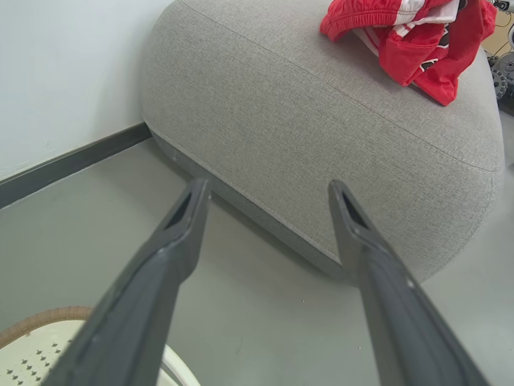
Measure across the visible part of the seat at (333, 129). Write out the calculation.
Real span ≈ 51.8 cm
Edges: (146, 43), (493, 203)
Span in pixels = √((493 - 146)² + (203 - 43)²) = 382 px
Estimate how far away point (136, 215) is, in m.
0.510
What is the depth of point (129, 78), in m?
0.508
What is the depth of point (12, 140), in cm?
39.9
